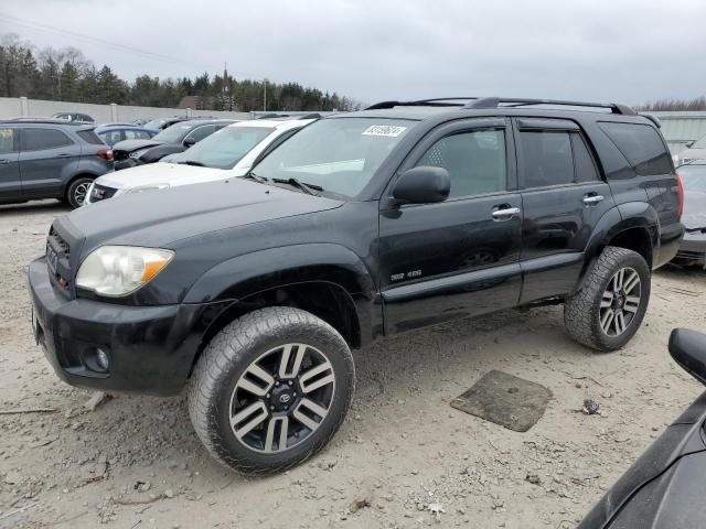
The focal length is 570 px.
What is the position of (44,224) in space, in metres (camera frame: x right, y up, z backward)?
(-4.73, 0.62, -8.69)

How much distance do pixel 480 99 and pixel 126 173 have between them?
5.10 metres

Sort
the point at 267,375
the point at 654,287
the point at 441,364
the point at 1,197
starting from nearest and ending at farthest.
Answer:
the point at 267,375
the point at 441,364
the point at 654,287
the point at 1,197

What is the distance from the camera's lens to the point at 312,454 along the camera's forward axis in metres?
2.86

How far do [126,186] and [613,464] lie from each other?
18.5ft

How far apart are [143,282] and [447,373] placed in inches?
89.3

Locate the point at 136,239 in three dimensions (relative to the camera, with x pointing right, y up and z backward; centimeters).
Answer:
(-97, 11, -254)

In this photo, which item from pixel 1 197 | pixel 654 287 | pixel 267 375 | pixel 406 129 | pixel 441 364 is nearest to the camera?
pixel 267 375

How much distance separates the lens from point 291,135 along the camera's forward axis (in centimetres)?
419

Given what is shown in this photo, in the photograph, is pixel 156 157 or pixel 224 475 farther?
pixel 156 157

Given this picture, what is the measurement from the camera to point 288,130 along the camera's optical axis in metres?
7.27

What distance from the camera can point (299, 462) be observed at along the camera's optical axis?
281 cm

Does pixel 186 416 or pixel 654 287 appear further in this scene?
pixel 654 287

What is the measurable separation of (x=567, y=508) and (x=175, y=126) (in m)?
11.4

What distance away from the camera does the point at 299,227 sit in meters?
2.74

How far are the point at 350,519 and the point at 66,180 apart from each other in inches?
354

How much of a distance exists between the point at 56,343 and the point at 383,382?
6.58ft

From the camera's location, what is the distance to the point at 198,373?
2570mm

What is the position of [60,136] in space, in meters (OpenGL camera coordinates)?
(-5.07, 2.22, -9.80)

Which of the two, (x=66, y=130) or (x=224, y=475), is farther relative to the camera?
(x=66, y=130)

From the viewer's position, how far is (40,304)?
2666mm

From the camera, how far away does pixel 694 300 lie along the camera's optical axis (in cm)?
588

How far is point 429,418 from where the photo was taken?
333 centimetres
